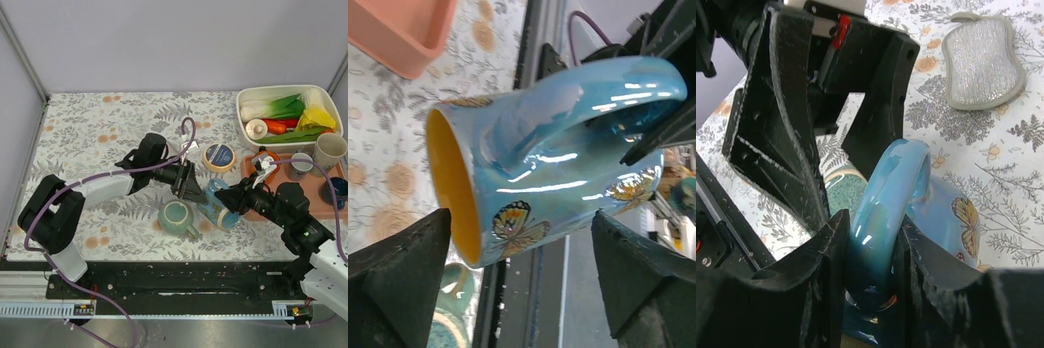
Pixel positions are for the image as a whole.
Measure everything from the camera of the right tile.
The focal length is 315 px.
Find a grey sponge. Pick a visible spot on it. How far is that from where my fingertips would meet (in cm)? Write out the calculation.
Where the fingertips would meet: pixel (870, 216), depth ≈ 14.9 cm
Grey sponge: pixel (984, 62), depth ≈ 38.5 cm
Ahead = object depth - fingertip depth = 38.5 - 14.9 = 23.6 cm
Right of the fingertips ≈ 14.0 cm
Down from the fingertips ≈ -16.1 cm
Straight-line distance = √(ahead² + right² + down²) = √(23.6² + 14.0² + (-16.1)²) = 31.8 cm
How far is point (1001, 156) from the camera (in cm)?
34.2
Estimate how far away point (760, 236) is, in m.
0.455
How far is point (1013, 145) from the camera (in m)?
0.340
